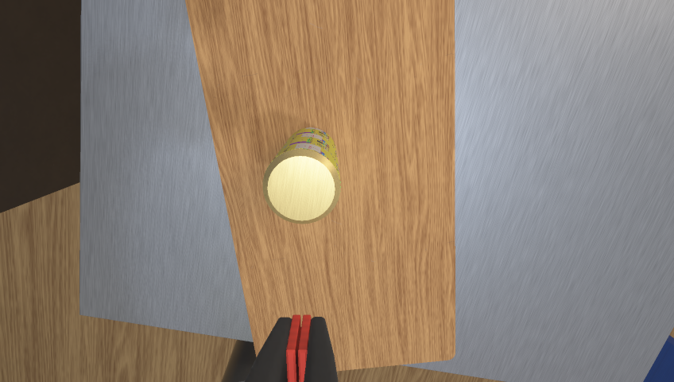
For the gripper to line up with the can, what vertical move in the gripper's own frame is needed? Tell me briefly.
Go 0.013 meters up.
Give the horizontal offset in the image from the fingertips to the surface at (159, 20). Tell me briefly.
Probably 0.153 meters left.
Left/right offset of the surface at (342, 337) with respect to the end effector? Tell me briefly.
Something like 0.019 meters right.
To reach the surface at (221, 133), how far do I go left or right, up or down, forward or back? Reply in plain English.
0.105 meters left, 0.027 meters up and 0.270 meters forward in the hand's frame.
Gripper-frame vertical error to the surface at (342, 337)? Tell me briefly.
0.220 meters down.
